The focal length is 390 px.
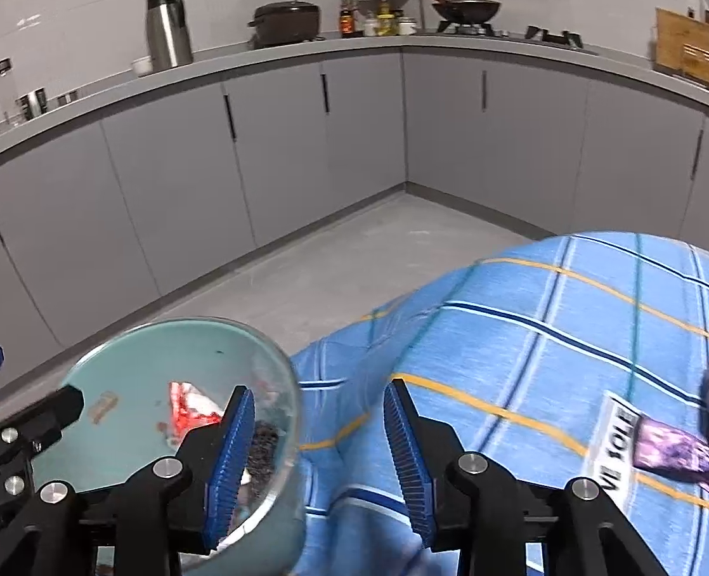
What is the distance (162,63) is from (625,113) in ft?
4.74

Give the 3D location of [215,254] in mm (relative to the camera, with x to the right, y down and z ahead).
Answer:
(-482, -118, 1307)

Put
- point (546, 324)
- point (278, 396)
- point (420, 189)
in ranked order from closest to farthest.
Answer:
point (546, 324) → point (278, 396) → point (420, 189)

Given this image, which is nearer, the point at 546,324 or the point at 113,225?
the point at 546,324

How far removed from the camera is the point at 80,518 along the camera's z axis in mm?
54

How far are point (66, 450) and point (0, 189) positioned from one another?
90.6 cm

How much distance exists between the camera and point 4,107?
0.69m

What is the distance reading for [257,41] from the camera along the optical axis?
1.47 meters

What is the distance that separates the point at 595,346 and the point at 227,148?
118.6 centimetres

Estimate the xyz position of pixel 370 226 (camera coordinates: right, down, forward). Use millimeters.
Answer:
(70, -260, 1657)

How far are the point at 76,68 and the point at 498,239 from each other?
1.85 metres

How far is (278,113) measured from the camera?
122.5 cm

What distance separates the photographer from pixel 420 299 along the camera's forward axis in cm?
35.2

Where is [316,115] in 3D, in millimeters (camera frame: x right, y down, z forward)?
(-128, -633, 1341)

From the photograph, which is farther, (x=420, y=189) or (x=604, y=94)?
(x=420, y=189)

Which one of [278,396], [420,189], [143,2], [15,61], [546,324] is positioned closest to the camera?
[546,324]

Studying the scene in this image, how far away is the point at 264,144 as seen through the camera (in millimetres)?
1246

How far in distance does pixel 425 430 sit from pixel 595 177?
1411mm

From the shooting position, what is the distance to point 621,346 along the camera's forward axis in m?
0.23

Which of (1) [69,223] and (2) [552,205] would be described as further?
(2) [552,205]

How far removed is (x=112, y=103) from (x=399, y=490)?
112.0cm

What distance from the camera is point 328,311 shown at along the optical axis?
124.7cm

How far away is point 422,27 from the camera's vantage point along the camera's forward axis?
1.85 metres
